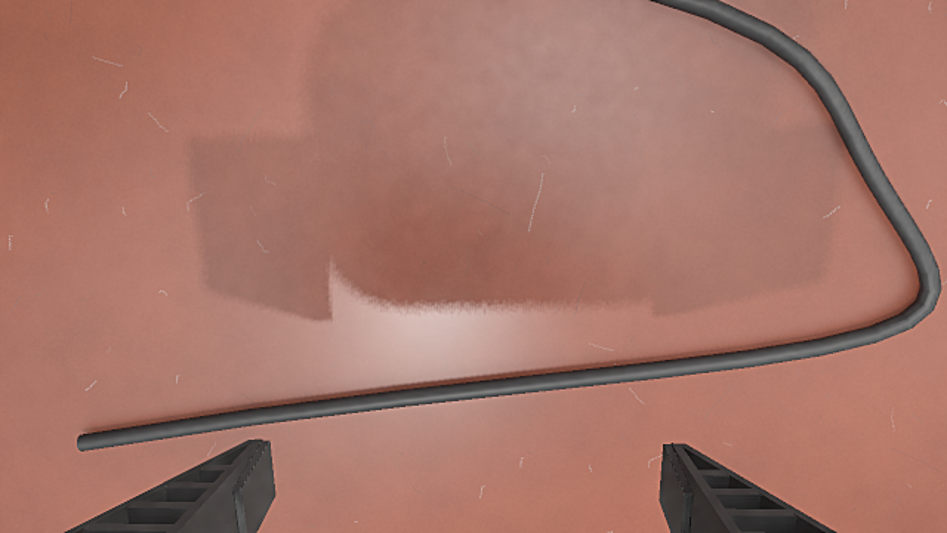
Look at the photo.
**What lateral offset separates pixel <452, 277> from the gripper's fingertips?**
For pixel <452, 277>: 0.007 m left.

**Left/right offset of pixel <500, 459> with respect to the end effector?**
Should be 0.009 m right.

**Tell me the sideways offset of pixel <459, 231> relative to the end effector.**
About 0.005 m left, I think.

